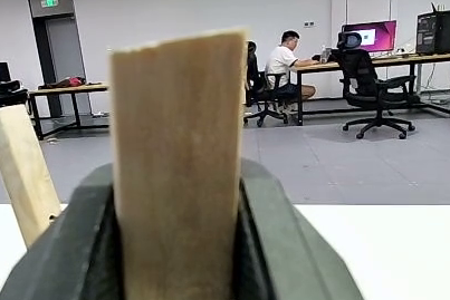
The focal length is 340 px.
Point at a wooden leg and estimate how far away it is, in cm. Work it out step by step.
Pixel: (175, 156)
Endpoints: (115, 200), (237, 200)
Size in the image = 237 − 115 = 122 px
Real size ≈ 2.5 cm
Depth = focal length × real size / size in the image = 340 × 2.5 / 122 = 7.0 cm
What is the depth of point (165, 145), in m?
0.065
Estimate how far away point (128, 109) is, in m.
0.064
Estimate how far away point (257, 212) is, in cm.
6.6
